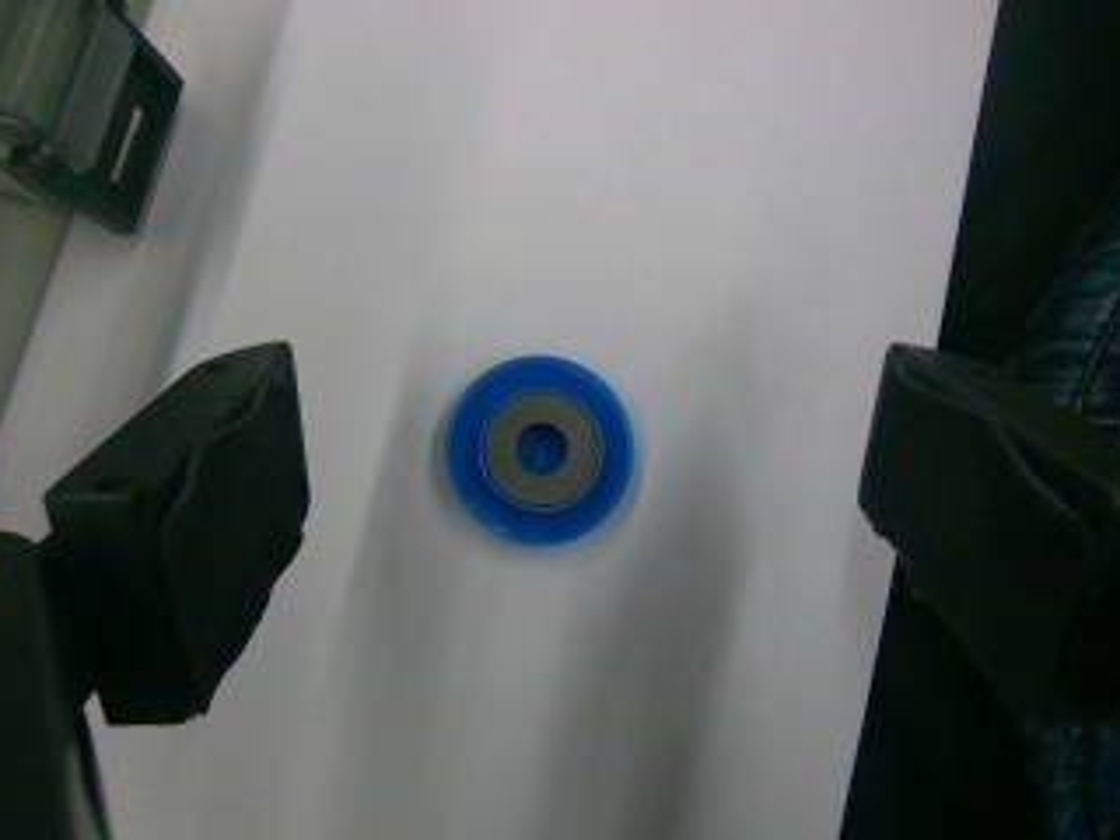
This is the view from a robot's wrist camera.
The width of the blue disc is 2.9 cm.
From where the picture was taken, the blue disc is about 12.1 cm away.
